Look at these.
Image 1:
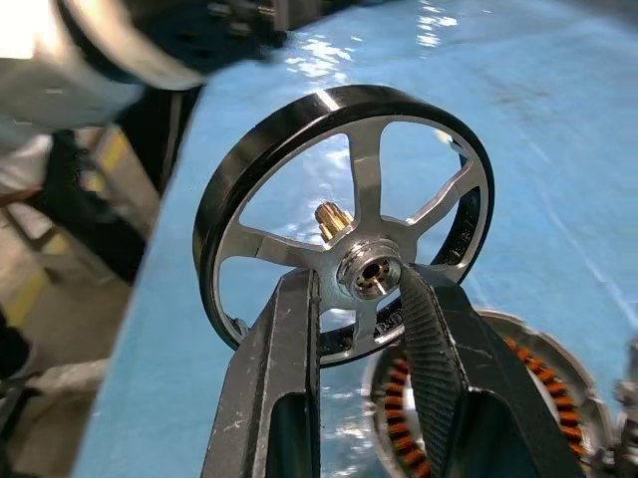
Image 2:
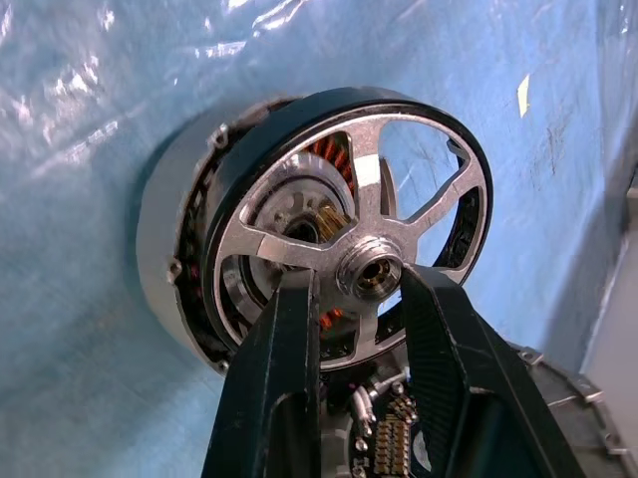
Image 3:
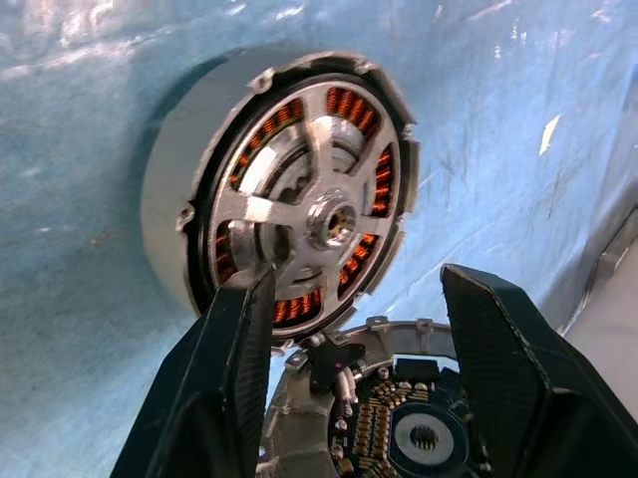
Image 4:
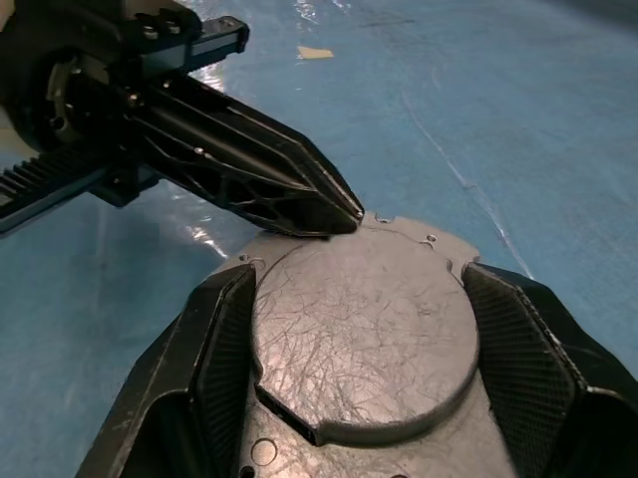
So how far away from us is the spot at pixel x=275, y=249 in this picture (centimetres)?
10.7 cm

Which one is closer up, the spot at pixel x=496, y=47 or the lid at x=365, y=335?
the lid at x=365, y=335

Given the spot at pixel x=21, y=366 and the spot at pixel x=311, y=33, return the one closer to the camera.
the spot at pixel x=21, y=366

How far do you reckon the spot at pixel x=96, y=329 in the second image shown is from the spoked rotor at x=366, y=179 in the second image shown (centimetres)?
8.8 cm

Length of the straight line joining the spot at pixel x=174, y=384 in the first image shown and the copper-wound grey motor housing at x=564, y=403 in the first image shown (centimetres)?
19.5 cm

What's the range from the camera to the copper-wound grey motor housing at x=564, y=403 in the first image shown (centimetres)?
16.0 cm

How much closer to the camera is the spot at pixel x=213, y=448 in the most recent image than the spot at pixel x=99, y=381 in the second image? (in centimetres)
5.1 cm

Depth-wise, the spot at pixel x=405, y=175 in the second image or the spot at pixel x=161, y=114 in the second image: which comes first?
the spot at pixel x=161, y=114 in the second image

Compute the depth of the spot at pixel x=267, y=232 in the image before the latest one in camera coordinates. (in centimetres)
10.9 cm

